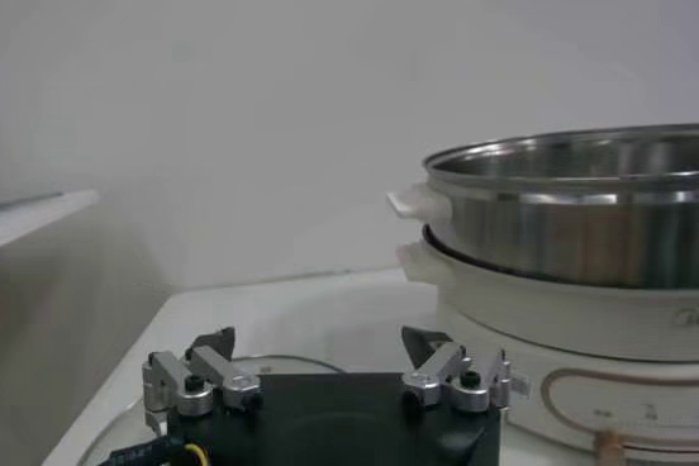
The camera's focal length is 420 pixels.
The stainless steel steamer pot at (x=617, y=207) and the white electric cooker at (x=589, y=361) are 112 mm apart.
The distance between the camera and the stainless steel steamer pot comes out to 248 mm.
